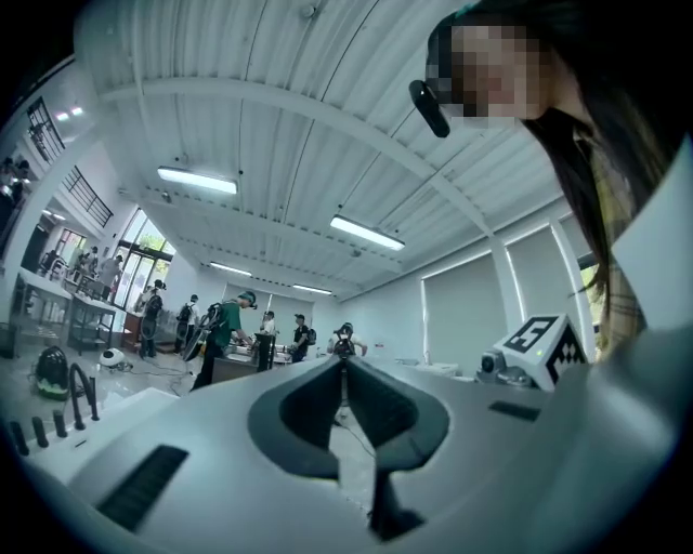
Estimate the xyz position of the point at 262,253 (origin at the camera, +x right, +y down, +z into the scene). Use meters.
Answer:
(-1.947, -0.554, 3.644)

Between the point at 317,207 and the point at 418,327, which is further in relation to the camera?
the point at 418,327

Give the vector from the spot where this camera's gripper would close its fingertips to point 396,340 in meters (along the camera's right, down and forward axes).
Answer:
(1.178, 1.378, 3.321)

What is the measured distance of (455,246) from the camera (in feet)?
7.912

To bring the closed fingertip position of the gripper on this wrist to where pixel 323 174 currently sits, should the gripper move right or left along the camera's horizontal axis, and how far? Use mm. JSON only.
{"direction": "left", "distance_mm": 250}

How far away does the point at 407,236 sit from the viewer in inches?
104.16

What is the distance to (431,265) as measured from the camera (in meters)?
3.116

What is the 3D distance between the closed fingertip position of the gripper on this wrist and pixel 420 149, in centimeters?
193.7

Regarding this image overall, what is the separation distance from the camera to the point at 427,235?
99.82 inches

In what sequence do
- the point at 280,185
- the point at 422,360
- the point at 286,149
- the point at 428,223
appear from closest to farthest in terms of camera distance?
the point at 286,149
the point at 280,185
the point at 428,223
the point at 422,360

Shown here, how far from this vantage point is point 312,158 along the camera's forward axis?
59.61 inches

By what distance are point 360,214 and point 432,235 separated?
4.280ft

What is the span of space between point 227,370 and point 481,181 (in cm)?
352.2

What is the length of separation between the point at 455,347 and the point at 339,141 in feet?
11.104

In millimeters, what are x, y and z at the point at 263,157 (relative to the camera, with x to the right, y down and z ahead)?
(-903, -1346, 1482)

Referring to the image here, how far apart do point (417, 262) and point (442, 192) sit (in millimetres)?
1793

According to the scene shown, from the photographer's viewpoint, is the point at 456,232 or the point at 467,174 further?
the point at 456,232

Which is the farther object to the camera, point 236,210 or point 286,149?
point 236,210

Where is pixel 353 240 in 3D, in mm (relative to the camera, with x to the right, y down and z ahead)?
(172, -659, 2920)

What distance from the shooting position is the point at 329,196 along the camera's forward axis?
2.010 m

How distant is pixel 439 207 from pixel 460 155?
81.2 cm

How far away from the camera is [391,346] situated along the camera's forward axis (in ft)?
11.459

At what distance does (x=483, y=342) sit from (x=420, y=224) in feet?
6.909

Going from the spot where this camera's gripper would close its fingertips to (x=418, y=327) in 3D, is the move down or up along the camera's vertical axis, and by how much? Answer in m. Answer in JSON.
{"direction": "down", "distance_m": 0.982}

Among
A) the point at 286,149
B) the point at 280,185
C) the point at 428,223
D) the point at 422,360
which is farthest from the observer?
the point at 422,360

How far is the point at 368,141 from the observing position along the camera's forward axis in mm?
1147

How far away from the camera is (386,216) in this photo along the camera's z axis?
2240 millimetres
